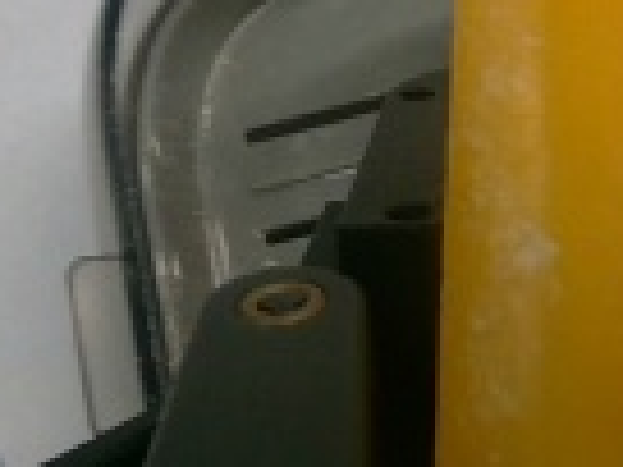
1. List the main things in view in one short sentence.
There are dark gripper parts, a yellow-orange surface, a grey surface with dark slots, and a pale surface on the left.
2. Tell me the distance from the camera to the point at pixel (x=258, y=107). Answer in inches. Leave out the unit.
6.3
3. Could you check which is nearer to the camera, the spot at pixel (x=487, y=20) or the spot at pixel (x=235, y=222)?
spot at pixel (x=487, y=20)
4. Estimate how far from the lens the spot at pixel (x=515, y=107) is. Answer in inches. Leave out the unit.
2.9
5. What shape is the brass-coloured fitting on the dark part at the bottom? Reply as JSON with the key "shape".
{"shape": "ring"}
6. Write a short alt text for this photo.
A blurry close-up of dark gripper parts beside a yellow-orange surface, with a grey slotted surface behind them.
